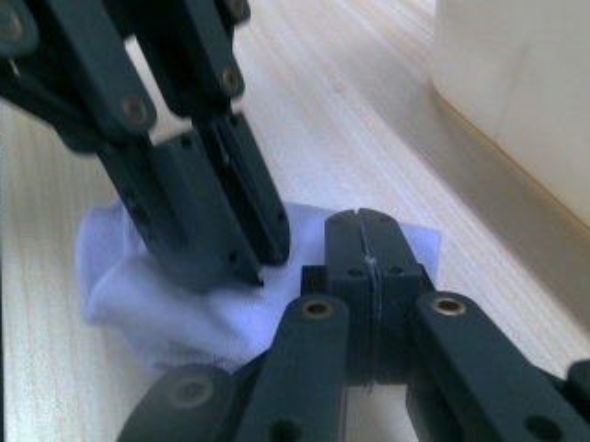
> Estimate the distance from the camera to pixel (561, 148). Tell me briefly.
Measured from the camera, pixel (561, 148) is 11.8 cm away.
> Please estimate how far pixel (249, 312) lies from pixel (275, 32). Answer in a sentence.
In the real scene, pixel (249, 312) and pixel (275, 32) are separated by 18.0 cm, point to point.
> Find the depth of pixel (275, 32). Answer in a sentence.
From where the picture was taken, pixel (275, 32) is about 21.8 cm away.
> Find the depth of pixel (576, 98). Tell me briefly.
The distance between the lens and pixel (576, 98) is 10.5 cm.
> Is pixel (59, 70) set back farther from the camera than pixel (129, 262)?
no
> I want to know how far pixel (262, 190) is from the camera. Answer in a sentence.
Relative to the camera, pixel (262, 190) sits at a depth of 10.1 cm.
> Along the viewing direction, how far away is pixel (249, 312)? Tell me briefly.
Pixel (249, 312) has a depth from the camera of 8.5 cm.
